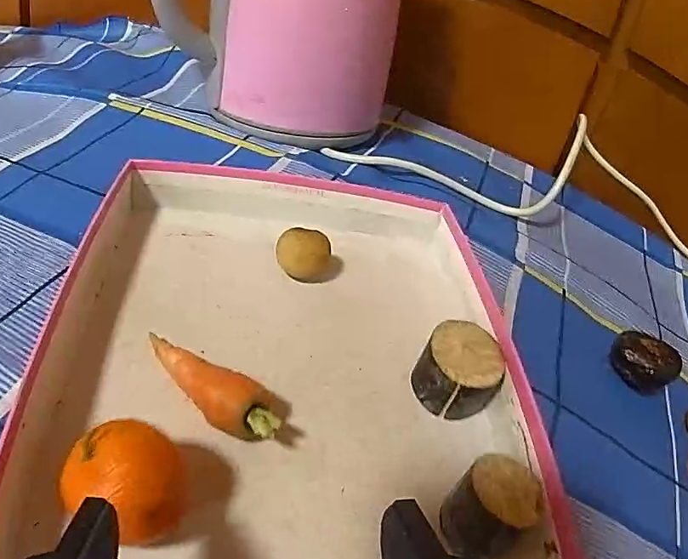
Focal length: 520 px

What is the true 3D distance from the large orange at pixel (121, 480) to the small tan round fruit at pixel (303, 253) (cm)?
About 14.6 cm.
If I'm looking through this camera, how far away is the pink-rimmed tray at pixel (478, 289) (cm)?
About 25.1 cm.
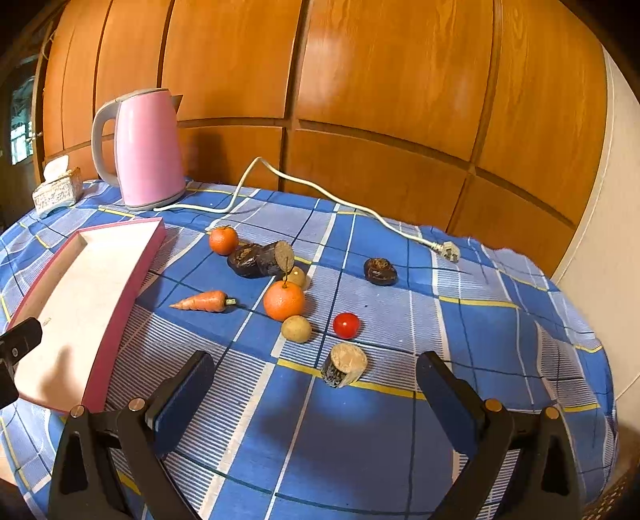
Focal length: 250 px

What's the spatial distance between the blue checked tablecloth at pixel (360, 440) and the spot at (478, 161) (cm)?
About 50.5 cm.
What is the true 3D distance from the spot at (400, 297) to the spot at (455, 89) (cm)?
About 40.5 cm.
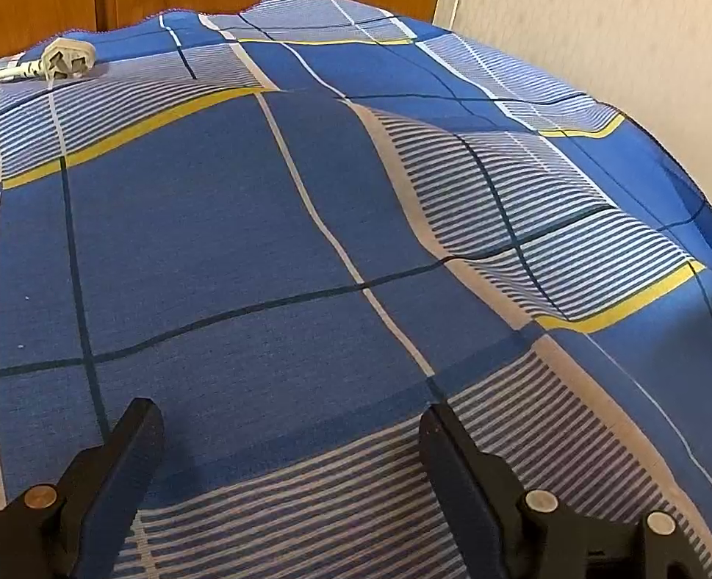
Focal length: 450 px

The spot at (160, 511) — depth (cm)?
About 9.1 cm.
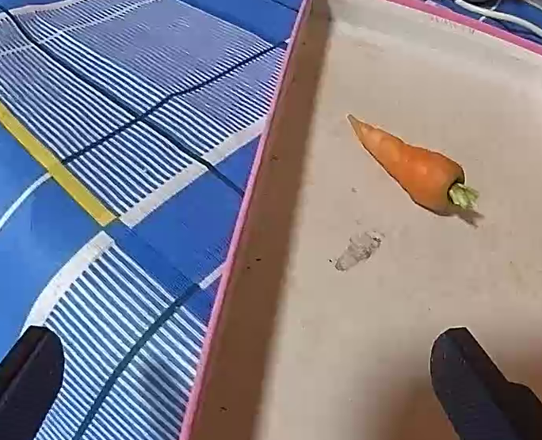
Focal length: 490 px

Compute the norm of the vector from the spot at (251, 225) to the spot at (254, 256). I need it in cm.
About 1.2 cm.
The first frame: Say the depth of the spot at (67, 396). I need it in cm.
About 17.1 cm.
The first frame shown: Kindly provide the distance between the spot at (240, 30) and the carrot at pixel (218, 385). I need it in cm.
About 27.2 cm.
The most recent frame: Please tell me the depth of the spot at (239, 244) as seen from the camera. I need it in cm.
About 13.9 cm.
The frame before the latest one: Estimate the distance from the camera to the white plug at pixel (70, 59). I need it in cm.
About 21.2 cm.
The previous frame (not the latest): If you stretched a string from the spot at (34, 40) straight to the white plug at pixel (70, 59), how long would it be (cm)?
About 13.5 cm.
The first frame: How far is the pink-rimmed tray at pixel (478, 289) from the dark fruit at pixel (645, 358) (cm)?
About 12.1 cm.
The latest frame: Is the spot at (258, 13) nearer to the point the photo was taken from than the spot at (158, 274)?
Nope.
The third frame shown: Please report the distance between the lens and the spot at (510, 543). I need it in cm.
About 6.6 cm.
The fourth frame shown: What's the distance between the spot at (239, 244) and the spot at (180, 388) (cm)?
About 4.9 cm.
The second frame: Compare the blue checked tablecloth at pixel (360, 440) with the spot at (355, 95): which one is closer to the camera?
The blue checked tablecloth at pixel (360, 440).
